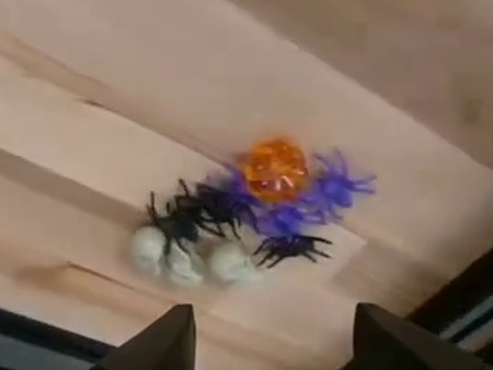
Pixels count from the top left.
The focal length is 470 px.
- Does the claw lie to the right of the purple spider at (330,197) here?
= no
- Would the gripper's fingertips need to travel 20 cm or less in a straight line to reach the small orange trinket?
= yes
